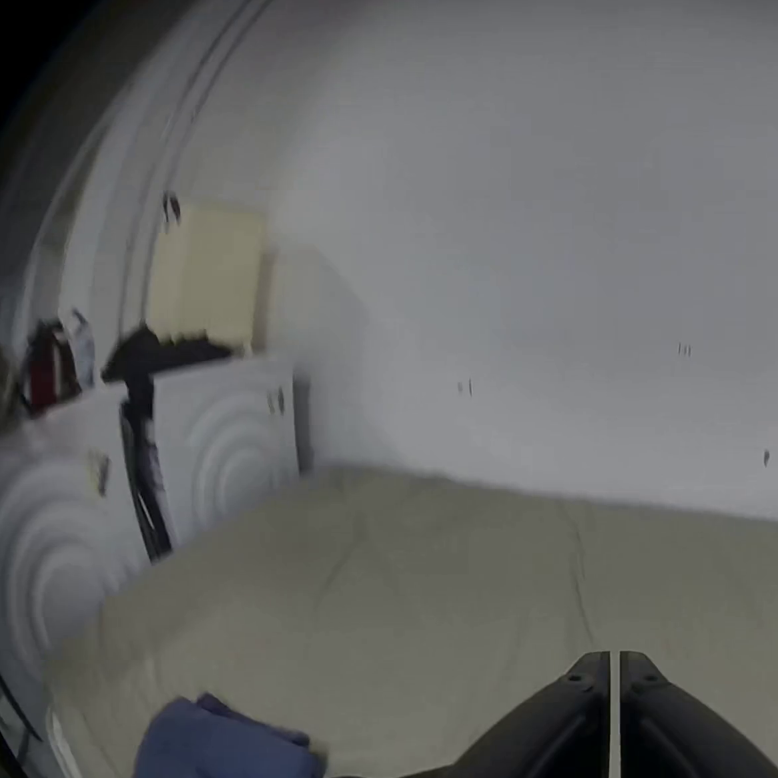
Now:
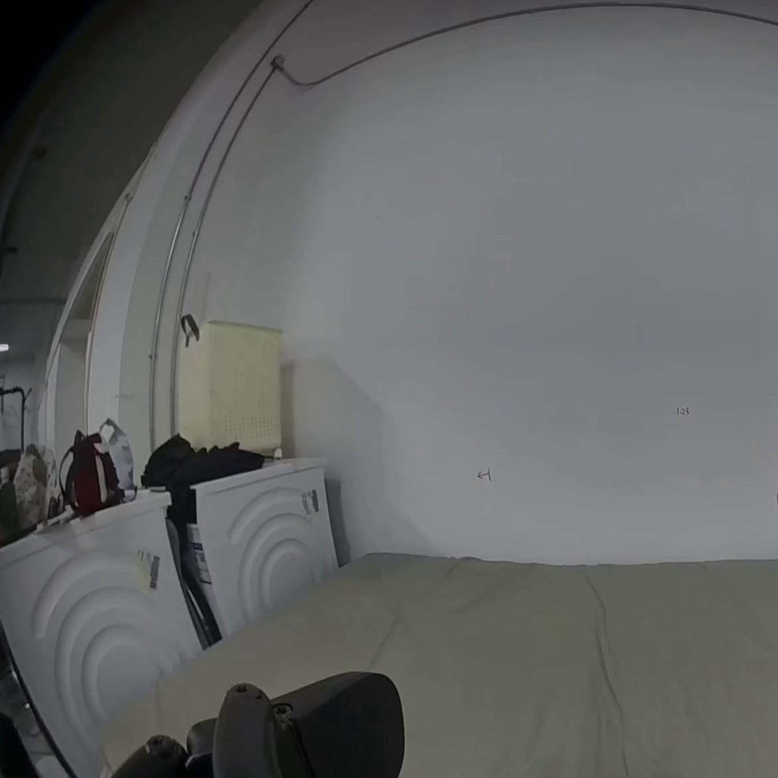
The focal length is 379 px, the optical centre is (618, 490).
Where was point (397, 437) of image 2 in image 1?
[378, 342]
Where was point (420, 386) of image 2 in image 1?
[409, 291]
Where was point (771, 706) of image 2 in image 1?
[745, 666]
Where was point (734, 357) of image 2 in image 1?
[744, 307]
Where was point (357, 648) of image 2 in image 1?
[311, 562]
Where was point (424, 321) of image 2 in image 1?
[424, 224]
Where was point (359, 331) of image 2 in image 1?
[354, 229]
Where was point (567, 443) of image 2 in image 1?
[557, 367]
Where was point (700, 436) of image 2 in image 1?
[697, 380]
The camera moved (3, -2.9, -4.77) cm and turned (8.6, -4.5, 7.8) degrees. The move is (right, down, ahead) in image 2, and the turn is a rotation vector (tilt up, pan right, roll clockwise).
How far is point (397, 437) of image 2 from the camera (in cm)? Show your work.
Same point in image 1: (378, 342)
Lens distortion: too large to triangulate
Depth ~ 117.6 cm
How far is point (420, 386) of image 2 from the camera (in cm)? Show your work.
Same point in image 1: (409, 291)
Lens distortion: too large to triangulate
Depth ~ 114.8 cm
